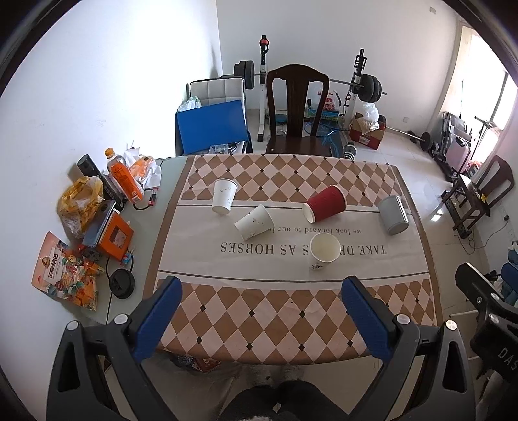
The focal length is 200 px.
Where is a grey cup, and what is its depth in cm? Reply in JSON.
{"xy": [392, 214], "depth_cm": 51.2}
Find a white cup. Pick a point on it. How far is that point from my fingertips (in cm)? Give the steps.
Where the fingertips would meet: at (259, 271), depth ≈ 13.1 cm
White cup: at (223, 200), depth ≈ 56.0 cm
Ahead = object depth - fingertip depth = 56.0 - 13.1 = 42.9 cm
Right of the fingertips ≈ -10.4 cm
Down from the fingertips ≈ -8.7 cm
Straight-line distance = sqrt(ahead^2 + right^2 + down^2) = sqrt(42.9^2 + (-10.4)^2 + (-8.7)^2) = 45.0 cm
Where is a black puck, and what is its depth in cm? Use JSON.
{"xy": [121, 282], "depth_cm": 44.7}
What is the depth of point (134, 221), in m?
0.589
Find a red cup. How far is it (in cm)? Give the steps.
Pixel: (325, 203)
Edge pixels: (305, 217), (343, 194)
Size in pixels = sqrt((343 - 305)^2 + (217 - 194)^2) = 44 px
Physical size ≈ 12.8 cm
Distance = focal length * physical size / size in pixels = 200 * 12.8 / 44 = 58.2 cm
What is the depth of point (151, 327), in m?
0.071
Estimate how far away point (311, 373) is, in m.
0.848
